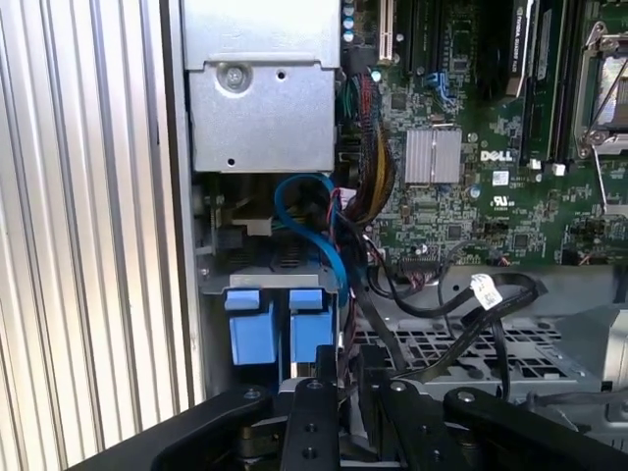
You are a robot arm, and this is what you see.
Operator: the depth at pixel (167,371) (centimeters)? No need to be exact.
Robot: Estimated at 37 centimeters.
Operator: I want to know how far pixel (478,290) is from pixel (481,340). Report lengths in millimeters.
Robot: Around 129 millimeters.
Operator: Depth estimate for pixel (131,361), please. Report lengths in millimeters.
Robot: About 371 millimeters from the camera.
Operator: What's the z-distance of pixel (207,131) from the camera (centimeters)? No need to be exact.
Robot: Around 17 centimeters.
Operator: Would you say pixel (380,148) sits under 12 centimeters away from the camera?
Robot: no
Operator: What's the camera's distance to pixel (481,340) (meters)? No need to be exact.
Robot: Approximately 0.33 meters.
